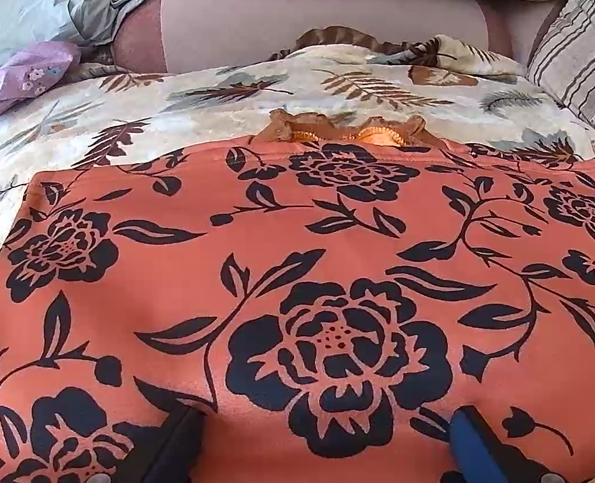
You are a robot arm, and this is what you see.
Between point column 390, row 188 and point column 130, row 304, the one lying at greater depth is point column 390, row 188.
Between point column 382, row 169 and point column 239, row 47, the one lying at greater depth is point column 239, row 47.
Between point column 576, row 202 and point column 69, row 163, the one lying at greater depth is point column 69, row 163.
